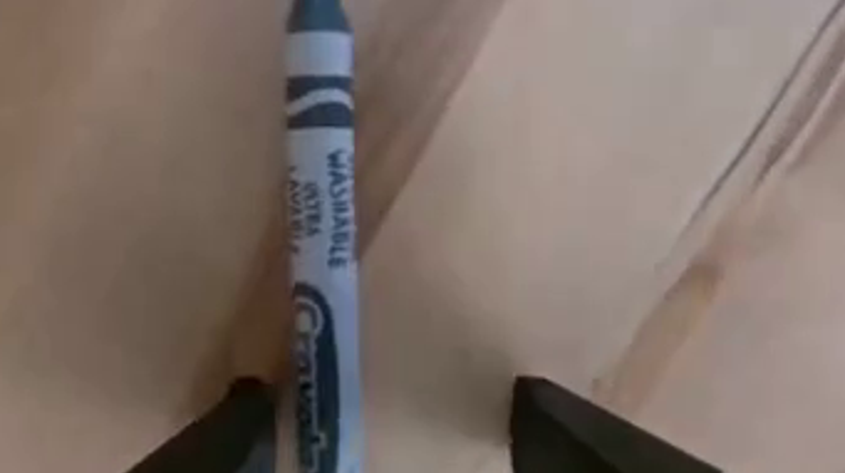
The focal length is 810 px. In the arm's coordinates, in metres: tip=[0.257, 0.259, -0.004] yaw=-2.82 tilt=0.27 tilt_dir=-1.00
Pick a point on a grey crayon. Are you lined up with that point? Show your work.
Grey crayon: pixel (315, 276)
Where the gripper would land: (409, 402)
Error right in the image ≈ -0.013 m
Error up in the image ≈ 0.019 m
Image right, in the arm's axes = (cos(yaw), sin(yaw)) = (cos(-2.82), sin(-2.82)) = (-0.949, -0.316)
Image up, in the arm's axes = (-sin(yaw), cos(yaw)) = (0.316, -0.949)
Move = error right · image right + error up · image up = -0.013 · (-0.949, -0.316) + 0.019 · (0.316, -0.949) = (0.018, -0.014) m
New position = tip + move = (0.257, 0.259) + (0.018, -0.014) = (0.275, 0.245) m
Distance to move = √(0.018² + (-0.014)²) = 0.023 m
Lined up (within 0.02 m)? 0.023 ≥ 0.02, so no
